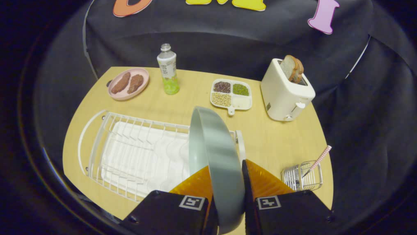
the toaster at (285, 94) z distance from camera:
0.35m
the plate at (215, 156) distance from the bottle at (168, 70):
0.41m
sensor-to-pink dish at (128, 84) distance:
0.53m
